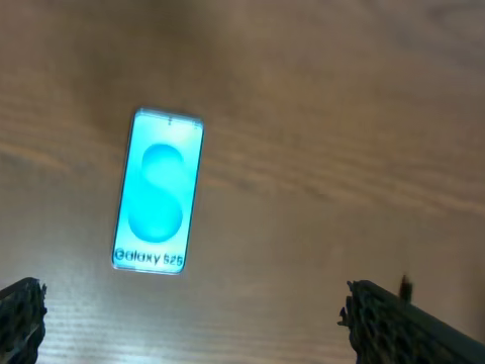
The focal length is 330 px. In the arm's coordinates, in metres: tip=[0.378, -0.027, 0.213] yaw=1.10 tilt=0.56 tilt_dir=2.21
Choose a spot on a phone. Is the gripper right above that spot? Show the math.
Phone: at (166, 135)
Going straight down, the gripper lands at: (129, 227)
Error right in the image ≈ 0.032 m
Error up in the image ≈ 0.086 m
Image right, in the arm's axes = (cos(yaw), sin(yaw)) = (cos(1.10), sin(1.10)) = (0.454, 0.891)
Image up, in the arm's axes = (-sin(yaw), cos(yaw)) = (-0.891, 0.454)
Move = error right × image right + error up × image up = 0.032 × (0.454, 0.891) + 0.086 × (-0.891, 0.454) = (-0.062, 0.068) m
New position = tip + move = (0.378, -0.027) + (-0.062, 0.068) = (0.316, 0.041) m
Length of the move = √((-0.062)² + 0.068²) = 0.092 m
Lined up (within 0.02 m)? 0.092 ≥ 0.02, so no
